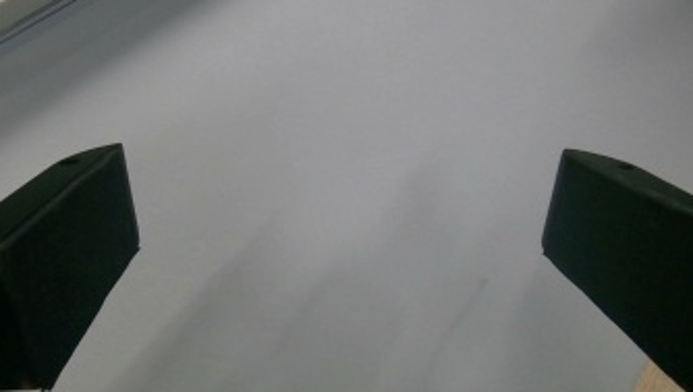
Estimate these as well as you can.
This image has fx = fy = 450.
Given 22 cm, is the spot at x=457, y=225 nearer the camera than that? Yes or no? yes
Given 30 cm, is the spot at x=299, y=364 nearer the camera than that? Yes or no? yes
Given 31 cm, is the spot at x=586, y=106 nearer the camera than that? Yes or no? yes
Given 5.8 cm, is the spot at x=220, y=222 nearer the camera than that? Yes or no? no
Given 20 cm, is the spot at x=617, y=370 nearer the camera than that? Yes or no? yes
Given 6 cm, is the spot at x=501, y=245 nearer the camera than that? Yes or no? no
